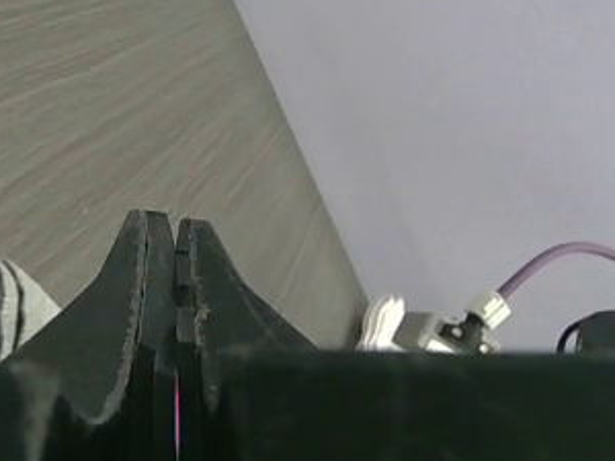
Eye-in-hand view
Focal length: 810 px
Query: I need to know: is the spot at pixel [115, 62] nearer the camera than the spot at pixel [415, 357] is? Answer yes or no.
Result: No
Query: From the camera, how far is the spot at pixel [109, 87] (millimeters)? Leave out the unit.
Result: 467
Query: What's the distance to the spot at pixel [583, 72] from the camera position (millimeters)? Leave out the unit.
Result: 792
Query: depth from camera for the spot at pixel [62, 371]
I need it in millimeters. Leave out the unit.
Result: 77
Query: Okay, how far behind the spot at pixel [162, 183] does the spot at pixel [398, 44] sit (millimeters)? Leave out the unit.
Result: 309
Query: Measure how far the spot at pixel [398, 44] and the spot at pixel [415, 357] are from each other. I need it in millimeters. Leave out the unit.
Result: 797
